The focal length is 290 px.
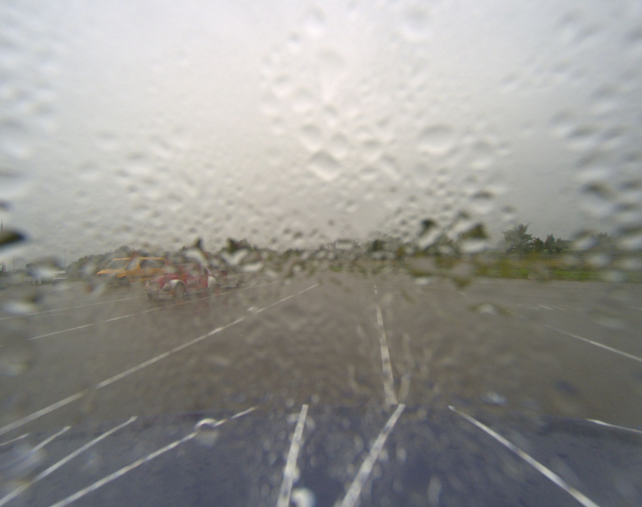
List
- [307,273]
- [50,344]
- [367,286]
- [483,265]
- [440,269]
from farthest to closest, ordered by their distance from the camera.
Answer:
[307,273] > [440,269] > [483,265] > [367,286] > [50,344]

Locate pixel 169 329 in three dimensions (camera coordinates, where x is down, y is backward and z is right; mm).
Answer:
(1891, -6887, -3797)

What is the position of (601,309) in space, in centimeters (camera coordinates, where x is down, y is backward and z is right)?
(168, -896, 836)

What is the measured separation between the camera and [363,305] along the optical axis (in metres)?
10.3

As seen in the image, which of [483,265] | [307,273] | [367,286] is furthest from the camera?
[307,273]

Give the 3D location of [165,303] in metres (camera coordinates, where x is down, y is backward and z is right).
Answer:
(2.02, -11.23, -6.34)

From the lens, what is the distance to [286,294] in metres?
14.0

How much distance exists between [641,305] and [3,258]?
4915 cm

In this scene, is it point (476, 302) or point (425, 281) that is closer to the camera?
point (476, 302)

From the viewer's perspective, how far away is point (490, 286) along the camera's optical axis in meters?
14.7

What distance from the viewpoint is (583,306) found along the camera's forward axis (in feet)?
30.9

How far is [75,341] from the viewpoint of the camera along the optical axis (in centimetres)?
586

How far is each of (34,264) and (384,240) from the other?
283 ft

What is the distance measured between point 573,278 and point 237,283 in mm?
18004

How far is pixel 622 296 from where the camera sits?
10.8m

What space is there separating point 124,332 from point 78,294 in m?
13.2

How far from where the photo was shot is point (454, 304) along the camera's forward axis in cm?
1008

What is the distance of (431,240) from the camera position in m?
51.7

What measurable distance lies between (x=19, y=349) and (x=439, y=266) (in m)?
25.0

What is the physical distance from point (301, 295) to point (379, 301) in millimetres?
3869

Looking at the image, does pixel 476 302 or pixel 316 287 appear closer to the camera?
pixel 476 302

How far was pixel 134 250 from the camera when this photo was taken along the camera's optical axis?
134ft

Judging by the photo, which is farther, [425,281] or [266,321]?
[425,281]
